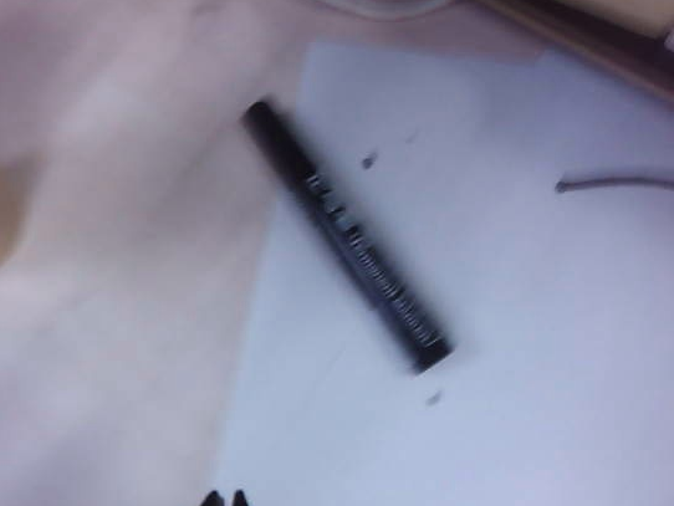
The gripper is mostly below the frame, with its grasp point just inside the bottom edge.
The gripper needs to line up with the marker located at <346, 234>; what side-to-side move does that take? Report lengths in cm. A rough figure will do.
3 centimetres right.

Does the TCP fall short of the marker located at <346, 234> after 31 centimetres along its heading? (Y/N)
N

